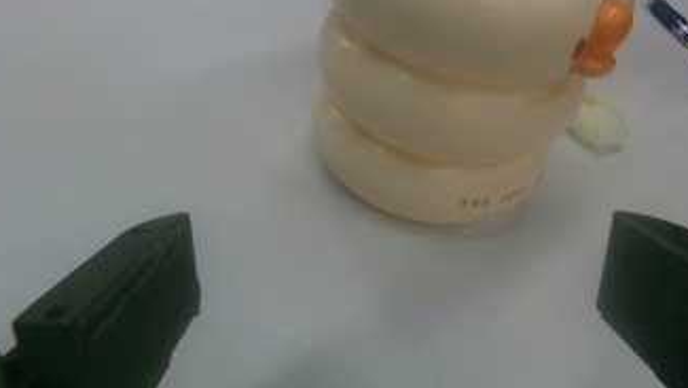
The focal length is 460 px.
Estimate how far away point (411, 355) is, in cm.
15.2
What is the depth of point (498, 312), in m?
0.167
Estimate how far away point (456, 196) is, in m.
0.167
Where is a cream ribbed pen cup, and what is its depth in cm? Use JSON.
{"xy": [471, 32], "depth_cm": 12.6}
